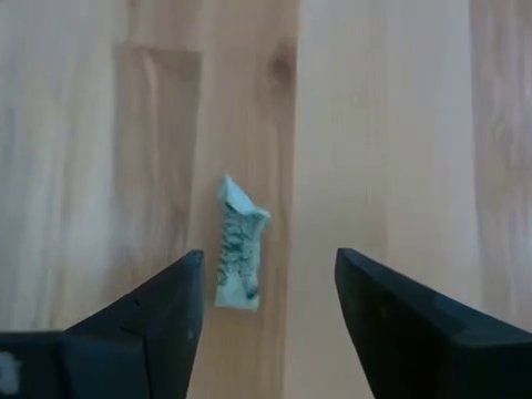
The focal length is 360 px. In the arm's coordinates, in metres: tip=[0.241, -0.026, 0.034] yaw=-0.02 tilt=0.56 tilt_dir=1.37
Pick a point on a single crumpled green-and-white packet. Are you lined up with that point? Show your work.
Single crumpled green-and-white packet: pixel (239, 261)
Where the gripper would land: (260, 268)
Offset right in the image: about -0.008 m
Offset up in the image: about 0.003 m
Image right, in the arm's axes = (cos(yaw), sin(yaw)) = (cos(-0.02), sin(-0.02)) = (1.000, -0.020)
Image up, in the arm's axes = (-sin(yaw), cos(yaw)) = (0.020, 1.000)
Move = offset right * image right + offset up * image up = -0.008 * (1.000, -0.020) + 0.003 * (0.020, 1.000) = (-0.008, 0.003) m
New position = tip + move = (0.241, -0.026) + (-0.008, 0.003) = (0.233, -0.023) m
Distance to move = sqrt((-0.008)^2 + 0.003^2) = 0.009 m
Lined up (within 0.02 m)? 0.009 < 0.02, so yes
